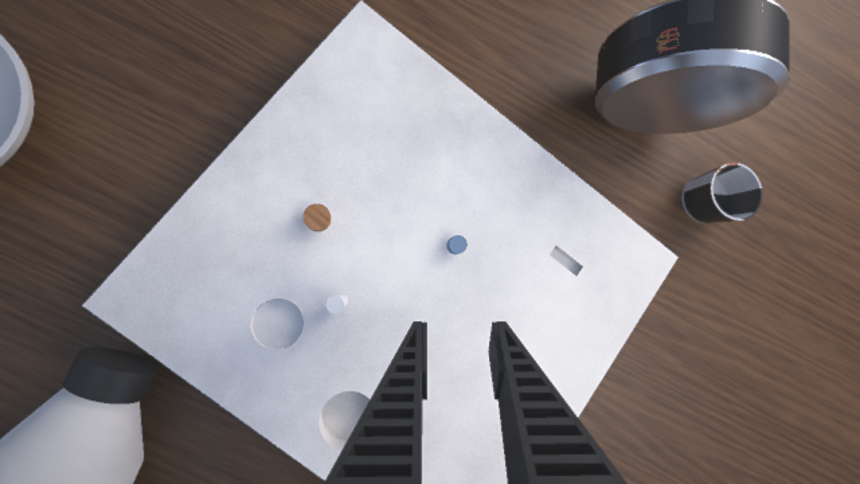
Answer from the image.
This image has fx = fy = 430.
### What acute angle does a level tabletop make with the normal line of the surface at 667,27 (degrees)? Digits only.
43

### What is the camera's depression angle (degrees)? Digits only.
79

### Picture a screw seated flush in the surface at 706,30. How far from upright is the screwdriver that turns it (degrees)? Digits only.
27

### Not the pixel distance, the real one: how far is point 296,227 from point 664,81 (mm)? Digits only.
186

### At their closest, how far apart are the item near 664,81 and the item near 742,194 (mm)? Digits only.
21

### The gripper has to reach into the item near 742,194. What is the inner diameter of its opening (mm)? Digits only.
31

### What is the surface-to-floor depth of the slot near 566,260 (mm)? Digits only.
6

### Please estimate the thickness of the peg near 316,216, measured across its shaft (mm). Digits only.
12

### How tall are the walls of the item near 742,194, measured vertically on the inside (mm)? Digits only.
20

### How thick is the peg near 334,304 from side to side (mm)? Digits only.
6

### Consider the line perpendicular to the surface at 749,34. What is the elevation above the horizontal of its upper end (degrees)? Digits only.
85

